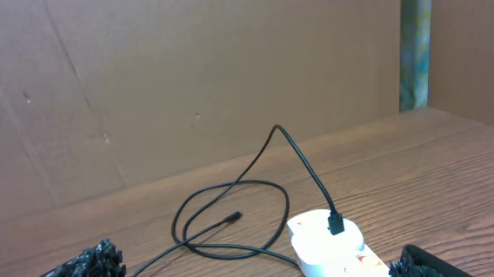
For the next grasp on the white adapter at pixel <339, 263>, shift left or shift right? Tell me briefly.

Right, no doubt.

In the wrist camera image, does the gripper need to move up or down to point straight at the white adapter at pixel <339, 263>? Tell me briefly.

Nudge it down.

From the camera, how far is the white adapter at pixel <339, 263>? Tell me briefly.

26.9 cm, roughly.

